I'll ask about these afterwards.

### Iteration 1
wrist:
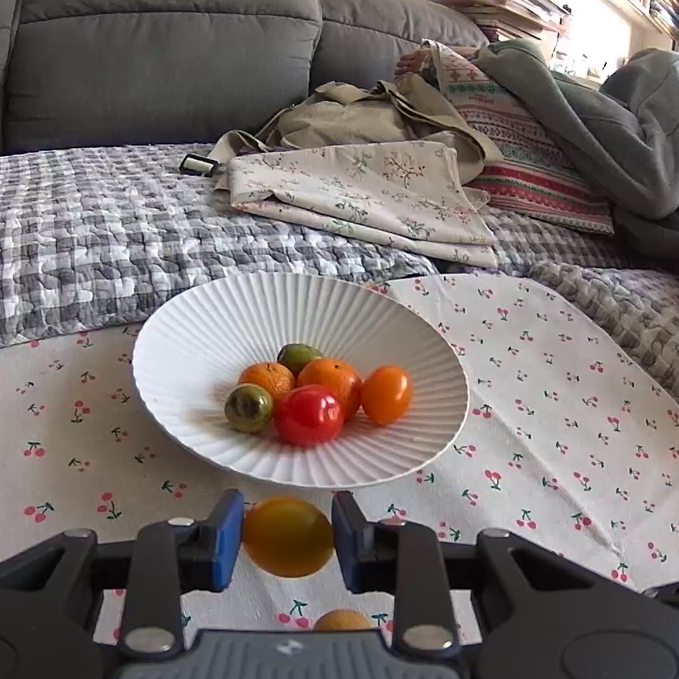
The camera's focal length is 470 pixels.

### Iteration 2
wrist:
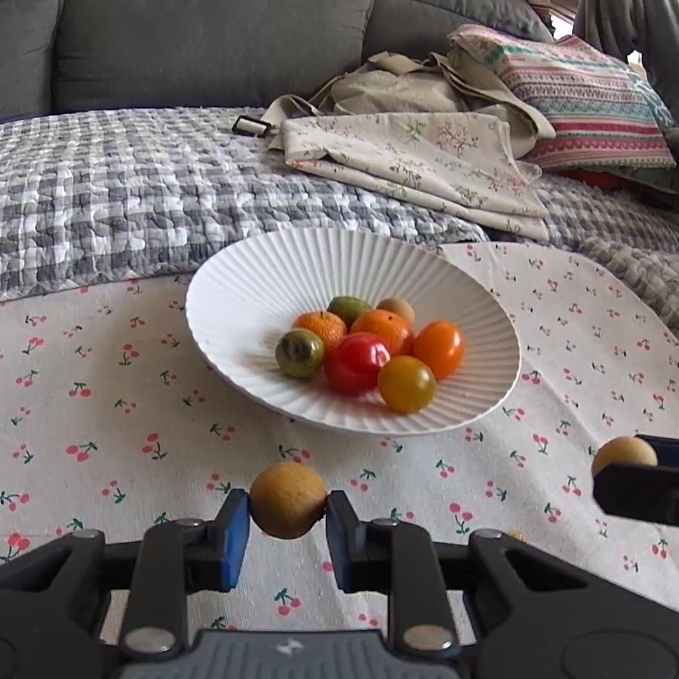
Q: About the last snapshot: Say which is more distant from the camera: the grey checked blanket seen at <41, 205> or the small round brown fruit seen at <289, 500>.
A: grey checked blanket
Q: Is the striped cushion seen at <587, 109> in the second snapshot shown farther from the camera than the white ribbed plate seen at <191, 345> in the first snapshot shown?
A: yes
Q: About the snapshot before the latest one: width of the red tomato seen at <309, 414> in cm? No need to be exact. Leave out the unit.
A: 4
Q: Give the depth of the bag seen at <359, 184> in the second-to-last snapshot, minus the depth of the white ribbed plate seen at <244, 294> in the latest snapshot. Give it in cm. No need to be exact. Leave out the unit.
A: 24
